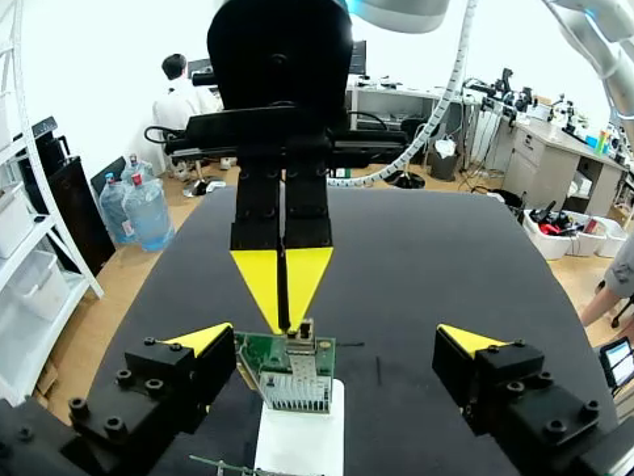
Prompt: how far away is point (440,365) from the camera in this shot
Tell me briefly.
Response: The distance from the camera to point (440,365) is 0.099 m.

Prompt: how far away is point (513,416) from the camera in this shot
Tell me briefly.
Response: The distance from the camera to point (513,416) is 0.048 m.

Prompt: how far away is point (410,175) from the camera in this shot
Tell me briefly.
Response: The distance from the camera to point (410,175) is 2.302 m.

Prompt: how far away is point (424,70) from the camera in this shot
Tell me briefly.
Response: The distance from the camera to point (424,70) is 2.234 m.

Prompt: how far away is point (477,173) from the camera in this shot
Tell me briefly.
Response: The distance from the camera to point (477,173) is 2.367 m.

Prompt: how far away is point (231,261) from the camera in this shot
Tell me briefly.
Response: The distance from the camera to point (231,261) is 0.417 m.

